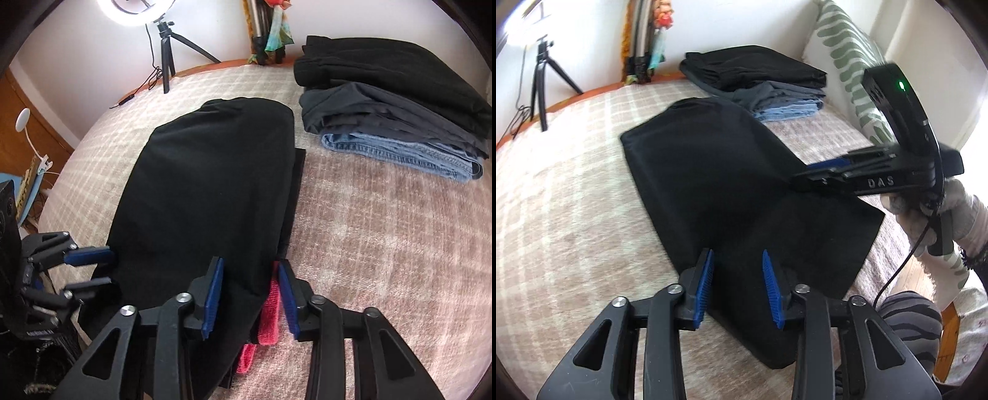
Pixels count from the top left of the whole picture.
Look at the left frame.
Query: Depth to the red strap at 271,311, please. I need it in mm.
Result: 103 mm.
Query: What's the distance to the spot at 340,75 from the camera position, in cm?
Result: Somewhere near 12.3 cm.
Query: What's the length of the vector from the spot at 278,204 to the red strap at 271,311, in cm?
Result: Somewhere around 6.9 cm.
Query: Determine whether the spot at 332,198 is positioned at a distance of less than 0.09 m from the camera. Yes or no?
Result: no
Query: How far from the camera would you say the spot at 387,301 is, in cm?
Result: 10.1 cm or so.
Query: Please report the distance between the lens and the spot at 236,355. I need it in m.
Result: That's 0.090 m.
